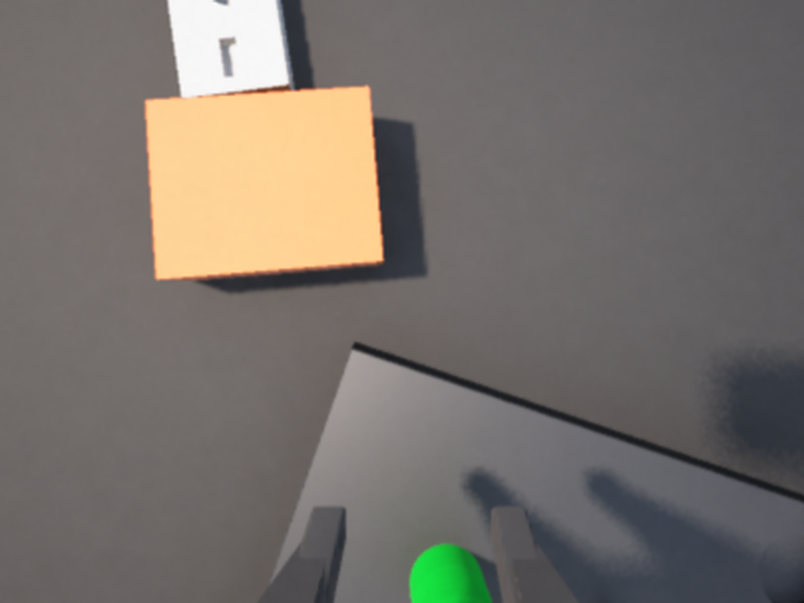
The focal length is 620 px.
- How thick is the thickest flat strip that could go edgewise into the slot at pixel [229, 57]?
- 7 mm
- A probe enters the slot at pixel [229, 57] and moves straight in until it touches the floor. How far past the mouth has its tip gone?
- 8 mm
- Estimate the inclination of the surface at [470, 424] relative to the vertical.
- 90°
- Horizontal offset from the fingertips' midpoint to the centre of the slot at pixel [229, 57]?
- 154 mm
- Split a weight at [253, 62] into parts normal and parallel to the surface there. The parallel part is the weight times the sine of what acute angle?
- 0°
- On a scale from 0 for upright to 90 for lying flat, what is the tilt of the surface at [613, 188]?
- 90°
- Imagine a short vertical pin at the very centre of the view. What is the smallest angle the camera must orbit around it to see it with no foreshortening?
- 88°
